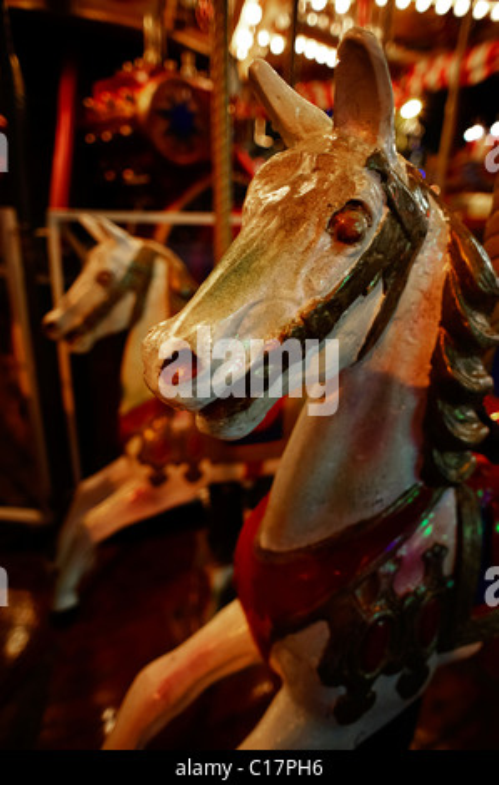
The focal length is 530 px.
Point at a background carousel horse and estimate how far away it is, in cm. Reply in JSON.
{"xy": [151, 426], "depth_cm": 120.4}
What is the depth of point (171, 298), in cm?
125.5
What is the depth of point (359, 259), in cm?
42.3
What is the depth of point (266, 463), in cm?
119.9
